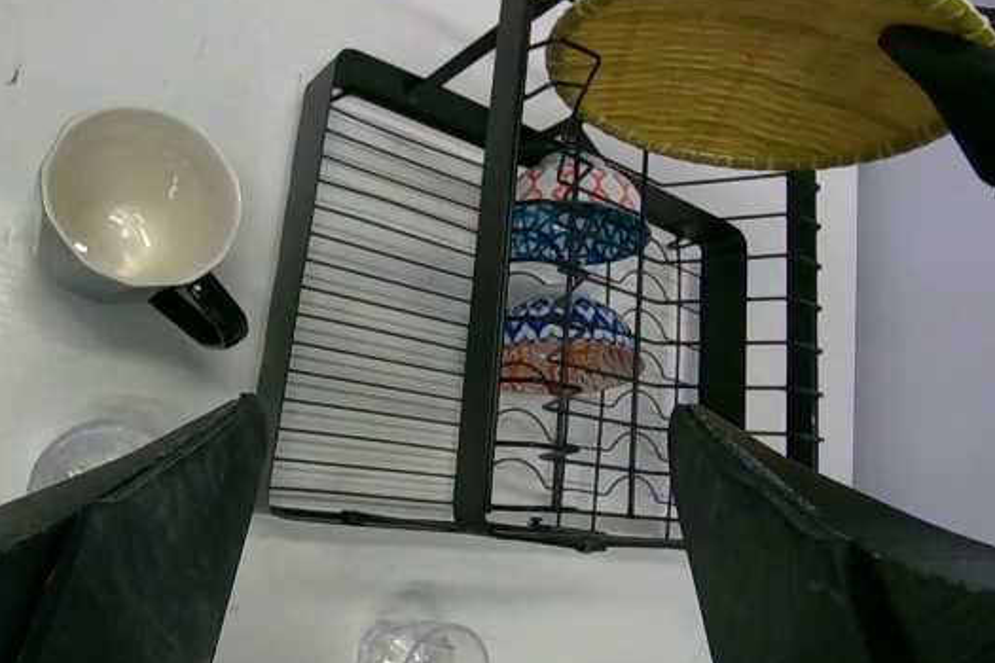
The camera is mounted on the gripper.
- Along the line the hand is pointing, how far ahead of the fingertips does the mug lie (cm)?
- 18 cm
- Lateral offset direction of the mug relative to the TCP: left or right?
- left
